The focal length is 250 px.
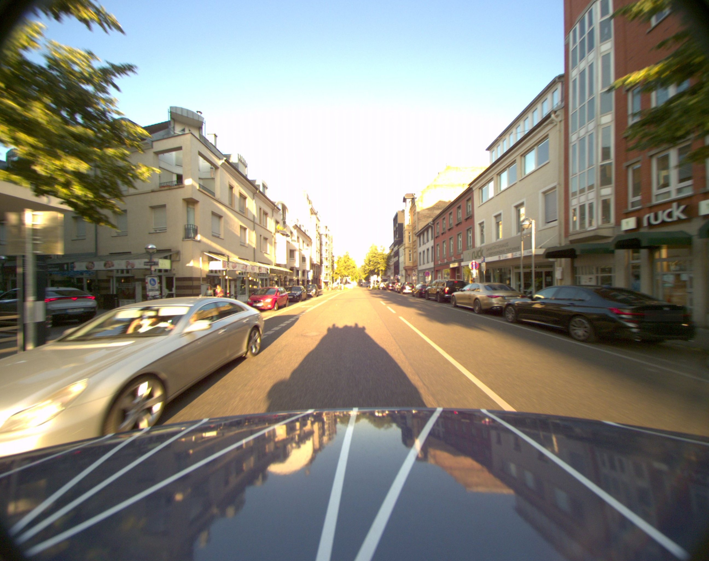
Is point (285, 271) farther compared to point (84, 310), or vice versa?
point (285, 271)

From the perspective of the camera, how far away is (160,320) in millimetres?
3786

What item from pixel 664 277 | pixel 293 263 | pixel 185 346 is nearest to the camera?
pixel 185 346

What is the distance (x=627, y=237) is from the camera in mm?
9317

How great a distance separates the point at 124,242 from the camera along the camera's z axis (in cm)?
1606

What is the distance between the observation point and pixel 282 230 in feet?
98.5

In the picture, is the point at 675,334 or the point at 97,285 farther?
the point at 97,285

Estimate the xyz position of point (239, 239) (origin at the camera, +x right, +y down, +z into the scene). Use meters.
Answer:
(-9.55, -3.64, 20.48)

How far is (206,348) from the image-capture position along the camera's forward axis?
3.77 meters

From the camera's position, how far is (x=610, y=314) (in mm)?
5474

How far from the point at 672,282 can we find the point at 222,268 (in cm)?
1999

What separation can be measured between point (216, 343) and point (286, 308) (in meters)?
13.6

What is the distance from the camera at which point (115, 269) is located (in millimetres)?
14465

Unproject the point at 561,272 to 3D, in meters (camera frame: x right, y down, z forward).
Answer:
(10.12, -0.50, 12.27)

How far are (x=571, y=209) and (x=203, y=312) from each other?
14.7m

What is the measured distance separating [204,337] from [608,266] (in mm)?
14185

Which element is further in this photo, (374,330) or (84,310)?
(84,310)

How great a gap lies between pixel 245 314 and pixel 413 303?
46.9 feet

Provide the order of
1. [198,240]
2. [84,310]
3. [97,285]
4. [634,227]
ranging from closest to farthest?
[634,227] < [84,310] < [198,240] < [97,285]

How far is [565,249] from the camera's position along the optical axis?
10457 mm

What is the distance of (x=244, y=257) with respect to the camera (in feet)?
69.4

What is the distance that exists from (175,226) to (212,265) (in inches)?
115

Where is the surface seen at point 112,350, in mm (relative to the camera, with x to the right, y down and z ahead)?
(-3287, 904, 3360)
